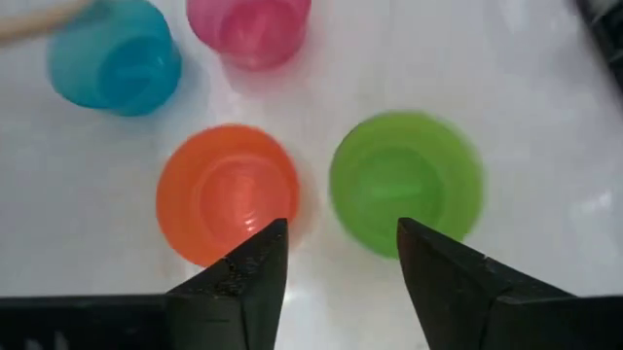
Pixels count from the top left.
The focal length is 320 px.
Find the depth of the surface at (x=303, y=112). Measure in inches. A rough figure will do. 12 inches
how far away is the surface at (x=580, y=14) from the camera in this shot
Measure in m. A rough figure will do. 0.31 metres
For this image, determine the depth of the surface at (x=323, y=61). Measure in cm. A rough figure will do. 32 centimetres
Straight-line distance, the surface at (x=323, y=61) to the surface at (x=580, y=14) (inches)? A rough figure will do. 10 inches
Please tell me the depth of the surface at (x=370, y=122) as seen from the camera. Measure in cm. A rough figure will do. 30 centimetres
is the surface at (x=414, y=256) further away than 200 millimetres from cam No
